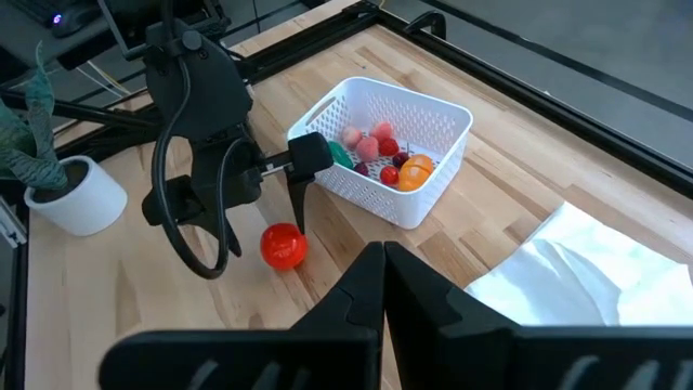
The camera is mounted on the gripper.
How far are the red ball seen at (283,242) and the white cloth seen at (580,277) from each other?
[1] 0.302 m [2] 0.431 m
1
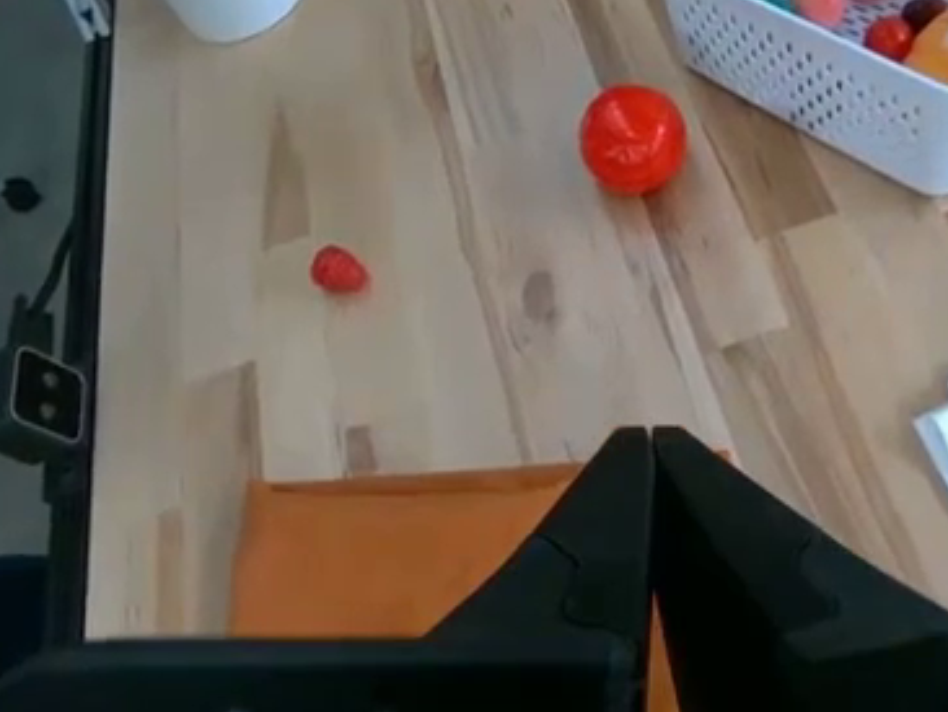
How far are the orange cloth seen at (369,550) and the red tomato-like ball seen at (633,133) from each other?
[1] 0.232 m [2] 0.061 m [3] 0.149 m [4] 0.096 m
1
